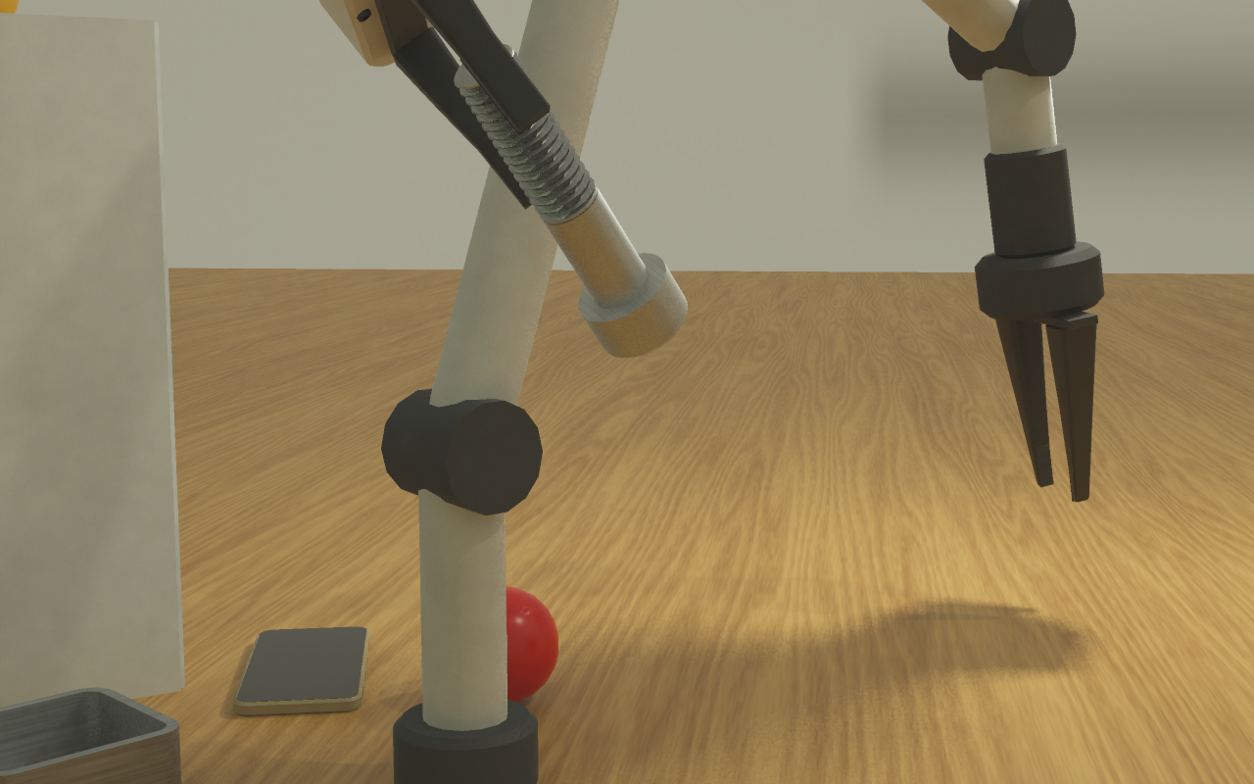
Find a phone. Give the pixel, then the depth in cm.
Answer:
[304, 672], 90.6 cm

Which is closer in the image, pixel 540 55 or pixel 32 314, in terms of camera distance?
pixel 540 55

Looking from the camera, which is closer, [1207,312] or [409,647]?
[409,647]

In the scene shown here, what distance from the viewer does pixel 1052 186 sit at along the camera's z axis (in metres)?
0.97

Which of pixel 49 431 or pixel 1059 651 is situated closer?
pixel 49 431

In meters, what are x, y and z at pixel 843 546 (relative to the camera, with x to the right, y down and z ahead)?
(0.172, 0.123, 1.253)

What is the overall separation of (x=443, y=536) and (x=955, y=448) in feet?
3.55

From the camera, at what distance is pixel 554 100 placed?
0.73 metres

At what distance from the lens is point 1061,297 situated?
968mm

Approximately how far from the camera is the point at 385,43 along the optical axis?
53.7 centimetres

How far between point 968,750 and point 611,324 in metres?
0.41

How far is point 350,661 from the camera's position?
0.93 m

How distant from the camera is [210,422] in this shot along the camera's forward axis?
1903 mm

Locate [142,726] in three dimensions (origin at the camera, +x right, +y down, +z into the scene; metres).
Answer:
(-0.236, 0.163, 0.767)

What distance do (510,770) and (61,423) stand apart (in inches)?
12.62

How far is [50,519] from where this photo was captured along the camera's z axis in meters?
0.85

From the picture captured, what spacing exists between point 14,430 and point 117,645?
13.4cm

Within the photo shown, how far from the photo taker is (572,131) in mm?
732
